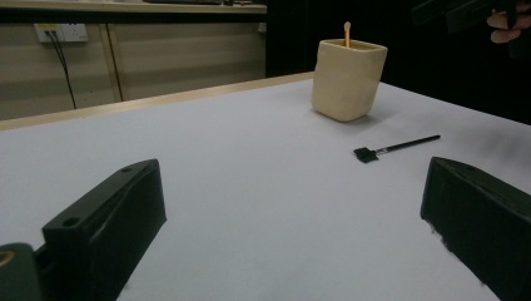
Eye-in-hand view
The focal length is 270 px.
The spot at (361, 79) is 2.8 in above the table.
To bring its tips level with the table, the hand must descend 4.3 in.
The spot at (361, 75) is 3.0 in above the table.
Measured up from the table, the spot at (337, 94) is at 1.7 in.
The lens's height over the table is 6.8 in.
